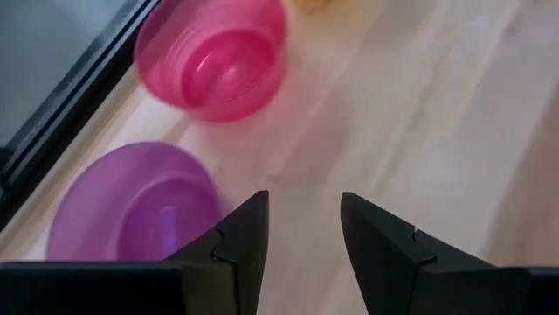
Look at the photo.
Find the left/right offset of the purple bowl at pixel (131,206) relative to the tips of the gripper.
I need to move sideways to line up with the purple bowl at pixel (131,206), and the move is 134 mm to the left.
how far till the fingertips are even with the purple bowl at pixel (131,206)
In the gripper's forward direction, the gap from the tips to the purple bowl at pixel (131,206) measures 108 mm.
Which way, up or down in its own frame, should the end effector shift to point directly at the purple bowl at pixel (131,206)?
In the gripper frame, pointing straight at the purple bowl at pixel (131,206) requires the gripper to move down.
